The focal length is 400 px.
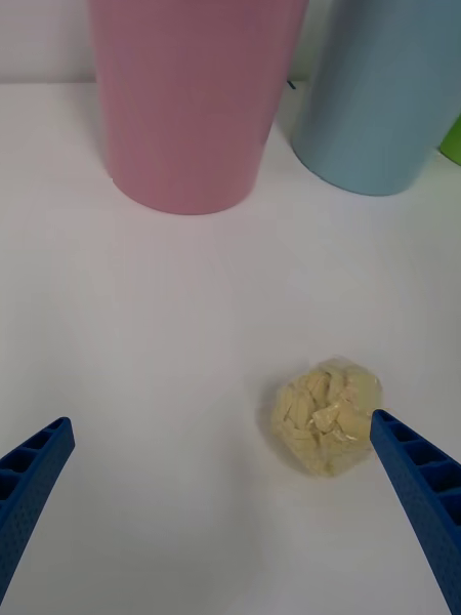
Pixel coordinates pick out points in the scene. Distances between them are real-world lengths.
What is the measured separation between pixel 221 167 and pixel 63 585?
0.304 m

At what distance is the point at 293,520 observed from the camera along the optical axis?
0.782 ft

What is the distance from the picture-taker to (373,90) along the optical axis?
353 mm

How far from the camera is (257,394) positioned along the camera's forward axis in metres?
0.282

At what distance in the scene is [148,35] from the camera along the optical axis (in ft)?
0.834

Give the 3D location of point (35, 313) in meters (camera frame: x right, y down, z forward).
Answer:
(-0.144, 0.004, 0.294)

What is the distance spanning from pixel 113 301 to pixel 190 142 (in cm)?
13.7

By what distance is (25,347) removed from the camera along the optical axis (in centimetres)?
27.7

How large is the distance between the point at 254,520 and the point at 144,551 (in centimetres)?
6.4

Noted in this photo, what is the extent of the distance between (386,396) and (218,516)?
0.486 feet

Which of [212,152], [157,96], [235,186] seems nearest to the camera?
[157,96]

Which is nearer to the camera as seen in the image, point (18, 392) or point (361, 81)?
point (18, 392)

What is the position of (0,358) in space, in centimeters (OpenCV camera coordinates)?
(-15.6, 3.4, 26.9)

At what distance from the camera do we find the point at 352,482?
0.841ft

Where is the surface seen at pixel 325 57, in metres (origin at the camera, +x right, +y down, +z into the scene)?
(0.089, -0.234, 0.378)

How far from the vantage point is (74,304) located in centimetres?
30.3

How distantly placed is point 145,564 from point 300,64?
0.571 meters

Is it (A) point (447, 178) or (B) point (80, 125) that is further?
(A) point (447, 178)

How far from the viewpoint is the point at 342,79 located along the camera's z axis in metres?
0.368

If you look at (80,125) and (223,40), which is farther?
(80,125)

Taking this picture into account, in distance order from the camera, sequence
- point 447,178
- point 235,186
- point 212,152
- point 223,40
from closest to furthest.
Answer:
point 223,40 → point 212,152 → point 235,186 → point 447,178

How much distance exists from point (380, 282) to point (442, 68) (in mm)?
178

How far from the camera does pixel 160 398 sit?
10.63 inches
